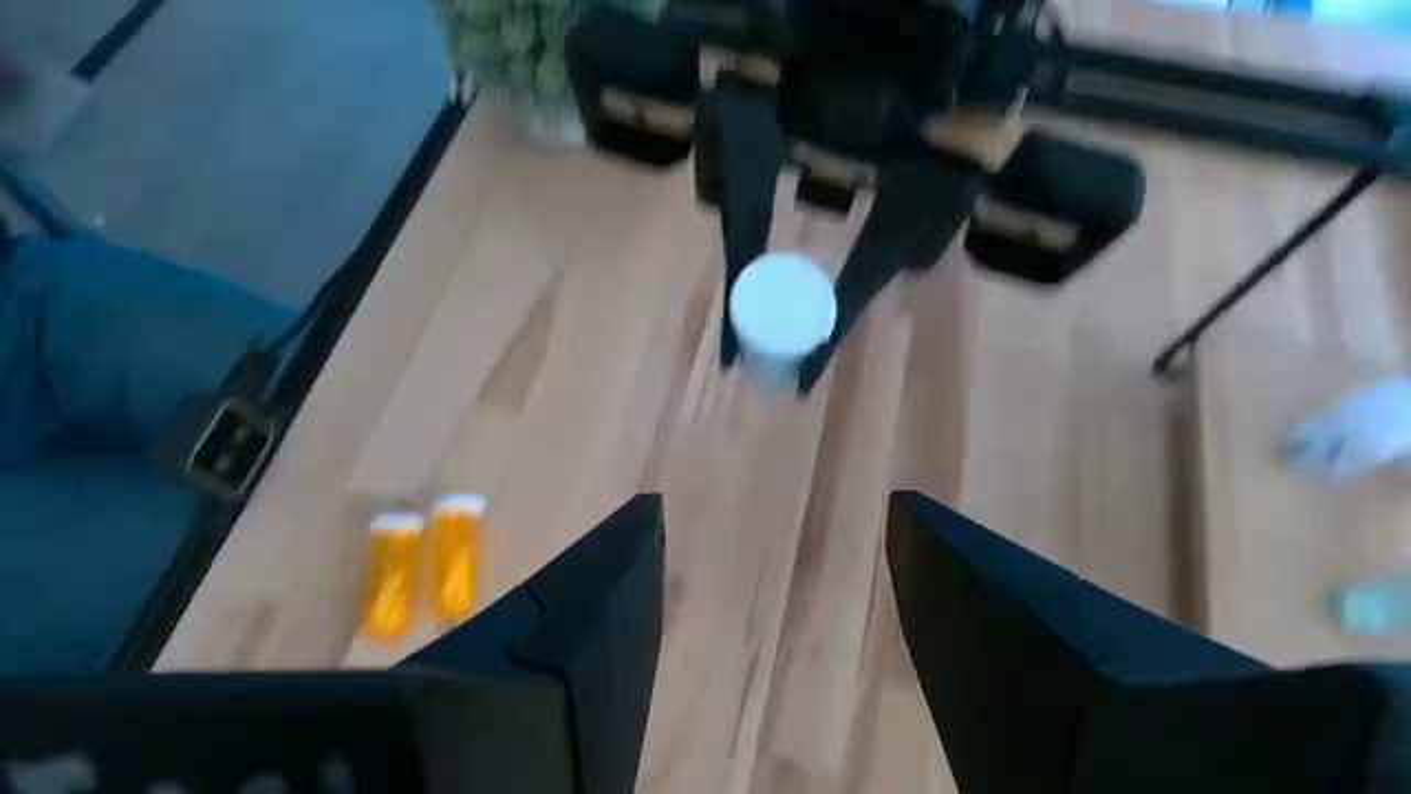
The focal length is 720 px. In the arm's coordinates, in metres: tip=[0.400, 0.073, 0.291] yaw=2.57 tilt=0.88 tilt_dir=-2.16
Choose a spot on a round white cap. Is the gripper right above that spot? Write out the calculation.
Round white cap: pixel (781, 296)
Where the gripper would land: (726, 718)
Offset right in the picture: about 0.007 m
Offset up in the picture: about 0.078 m
Picture right, in the arm's axes = (cos(yaw), sin(yaw)) = (cos(2.57), sin(2.57)) = (-0.841, 0.541)
Picture up, in the arm's axes = (-sin(yaw), cos(yaw)) = (-0.541, -0.841)
Move = offset right * picture right + offset up * picture up = 0.007 * (-0.841, 0.541) + 0.078 * (-0.541, -0.841) = (-0.048, -0.062) m
Target = tip + move = (0.400, 0.073) + (-0.048, -0.062) = (0.352, 0.011) m
Distance to move = sqrt((-0.048)^2 + (-0.062)^2) = 0.078 m
Lined up (within 0.02 m)? 0.078 >= 0.02, so no
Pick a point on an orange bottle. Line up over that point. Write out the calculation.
Orange bottle: pixel (400, 528)
Where the gripper would land: (726, 718)
Offset right in the picture: about -0.178 m
Offset up in the picture: about 0.091 m
Picture right, in the arm's axes = (cos(yaw), sin(yaw)) = (cos(2.57), sin(2.57)) = (-0.841, 0.541)
Picture up, in the arm's axes = (-sin(yaw), cos(yaw)) = (-0.541, -0.841)
Move = offset right * picture right + offset up * picture up = -0.178 * (-0.841, 0.541) + 0.091 * (-0.541, -0.841) = (0.100, -0.173) m
Target = tip + move = (0.400, 0.073) + (0.100, -0.173) = (0.500, -0.100) m
Distance to move = sqrt(0.100^2 + (-0.173)^2) = 0.200 m
Lined up before moving (within 0.02 m)? 0.200 >= 0.02, so no
